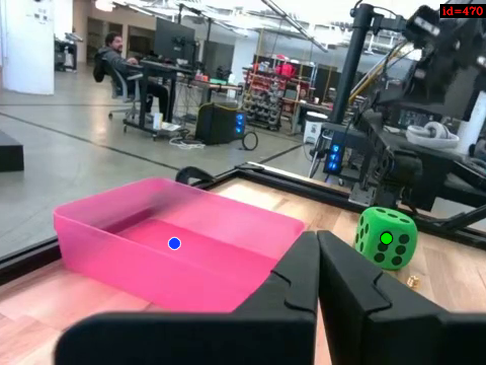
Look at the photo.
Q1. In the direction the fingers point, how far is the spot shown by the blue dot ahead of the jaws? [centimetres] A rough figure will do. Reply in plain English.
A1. Only counting the approach direction, the spot shown by the blue dot is forward of the fingertip plane by 31 cm.

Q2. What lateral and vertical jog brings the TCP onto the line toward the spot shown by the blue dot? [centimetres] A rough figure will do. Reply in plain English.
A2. For the TCP to aim directly at the spot shown by the blue dot, the required in-plane correction is 17 cm to the left and 18 cm down.

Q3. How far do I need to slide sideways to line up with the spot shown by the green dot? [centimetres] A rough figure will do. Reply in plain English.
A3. The arm's lateral step to align the jaws with the spot shown by the green dot is 14 cm to the right.

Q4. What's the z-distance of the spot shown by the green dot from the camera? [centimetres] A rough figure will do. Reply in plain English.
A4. The z-distance from the camera to the spot shown by the green dot is 50 cm.

